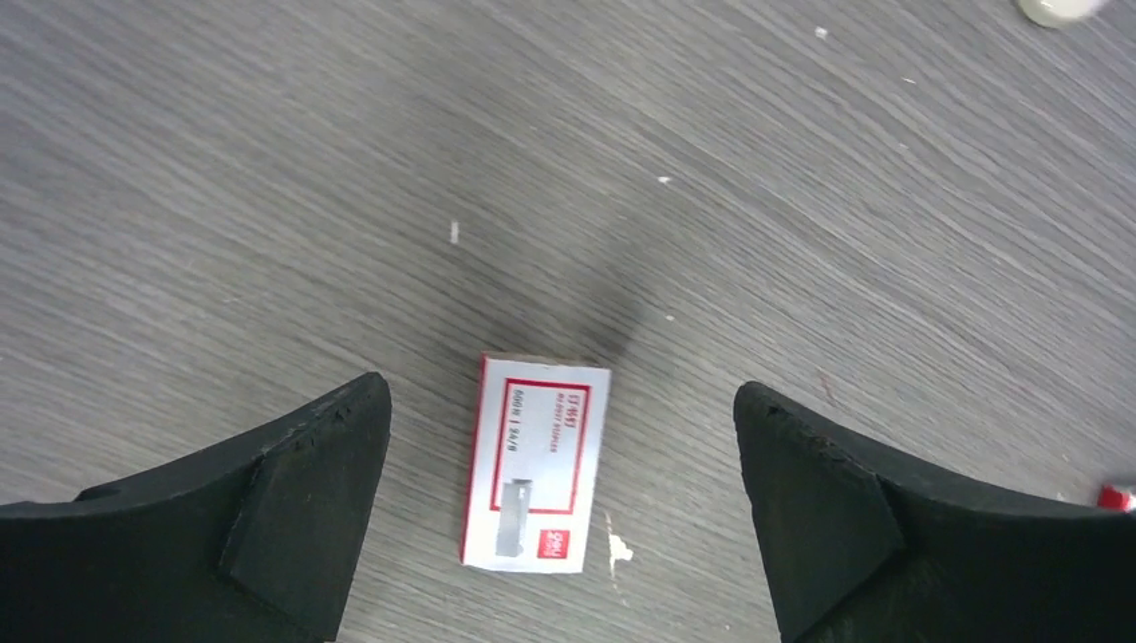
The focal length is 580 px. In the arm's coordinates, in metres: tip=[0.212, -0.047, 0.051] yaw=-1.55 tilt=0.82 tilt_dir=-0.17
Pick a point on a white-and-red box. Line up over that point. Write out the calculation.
White-and-red box: pixel (541, 405)
Going straight down, the gripper lands at: (540, 376)
Error right in the image ≈ 0.001 m
Error up in the image ≈ -0.009 m
Image right, in the arm's axes = (cos(yaw), sin(yaw)) = (cos(-1.55), sin(-1.55)) = (0.021, -1.000)
Image up, in the arm's axes = (-sin(yaw), cos(yaw)) = (1.000, 0.021)
Move = error right · image right + error up · image up = 0.001 · (0.021, -1.000) + (-0.009) · (1.000, 0.021) = (-0.009, -0.001) m
Target = tip + move = (0.212, -0.047) + (-0.009, -0.001) = (0.203, -0.048) m
Length of the move = √((-0.009)² + (-0.001)²) = 0.009 m
Lined up to begin with (within 0.02 m)? 0.009 < 0.02, so yes
